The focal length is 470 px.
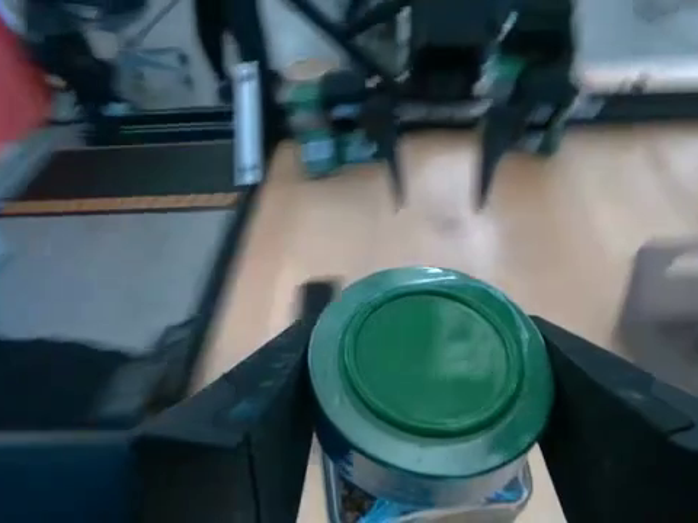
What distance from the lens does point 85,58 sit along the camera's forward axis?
0.636 m

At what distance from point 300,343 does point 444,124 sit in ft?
1.993

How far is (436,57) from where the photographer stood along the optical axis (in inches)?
13.28

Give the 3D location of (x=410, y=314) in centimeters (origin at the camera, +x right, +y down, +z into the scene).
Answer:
(1.2, 1.0, 8.8)

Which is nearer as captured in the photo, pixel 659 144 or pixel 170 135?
pixel 659 144

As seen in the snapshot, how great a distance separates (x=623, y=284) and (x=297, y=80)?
1.342 ft

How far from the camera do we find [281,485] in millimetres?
68

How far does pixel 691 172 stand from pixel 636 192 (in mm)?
83

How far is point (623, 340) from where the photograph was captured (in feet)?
1.244

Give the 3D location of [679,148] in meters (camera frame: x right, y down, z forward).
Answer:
(0.412, -0.140, 0.560)

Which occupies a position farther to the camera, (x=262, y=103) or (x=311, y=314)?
(x=262, y=103)

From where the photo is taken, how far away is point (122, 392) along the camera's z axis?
1.081 ft

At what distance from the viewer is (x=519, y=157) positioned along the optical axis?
22.86 inches

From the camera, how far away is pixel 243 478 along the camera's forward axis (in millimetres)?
54

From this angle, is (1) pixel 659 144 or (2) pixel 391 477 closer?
(2) pixel 391 477

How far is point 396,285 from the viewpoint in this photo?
9.3 cm

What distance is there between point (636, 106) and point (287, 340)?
69.0 cm

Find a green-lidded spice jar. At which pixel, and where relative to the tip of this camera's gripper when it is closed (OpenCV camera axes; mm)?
(429, 381), offset (-3, 2, -29)
